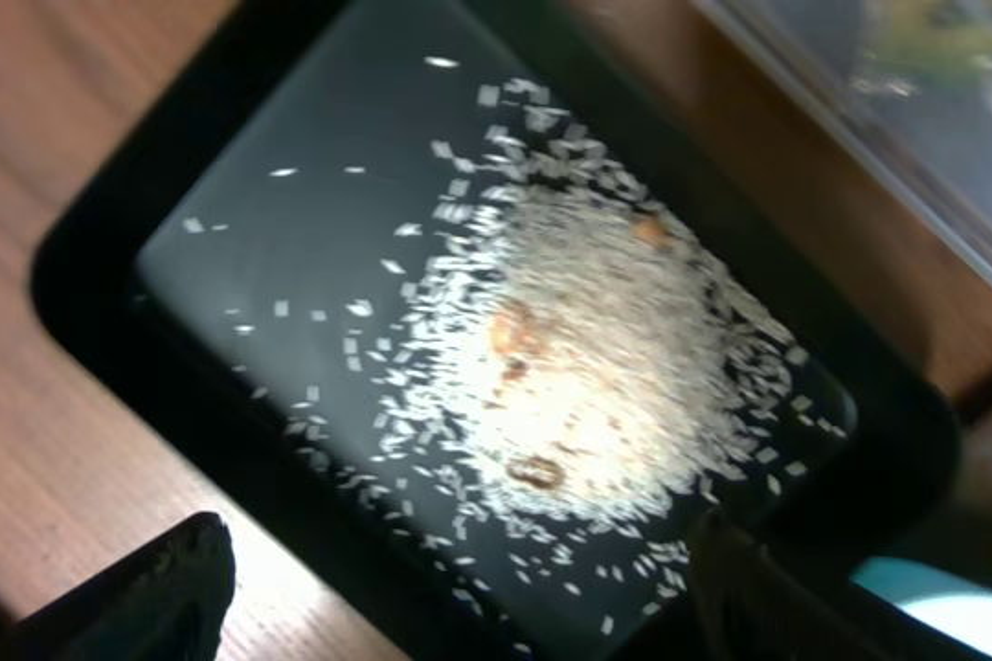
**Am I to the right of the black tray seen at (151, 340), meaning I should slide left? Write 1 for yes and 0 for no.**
1

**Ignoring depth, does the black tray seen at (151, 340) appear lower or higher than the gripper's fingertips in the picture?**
Higher

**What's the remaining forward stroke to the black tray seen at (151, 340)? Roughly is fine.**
Around 13 centimeters

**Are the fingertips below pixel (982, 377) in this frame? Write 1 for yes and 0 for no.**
1

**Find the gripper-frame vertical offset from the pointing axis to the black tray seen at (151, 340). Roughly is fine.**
Down by 3 centimeters

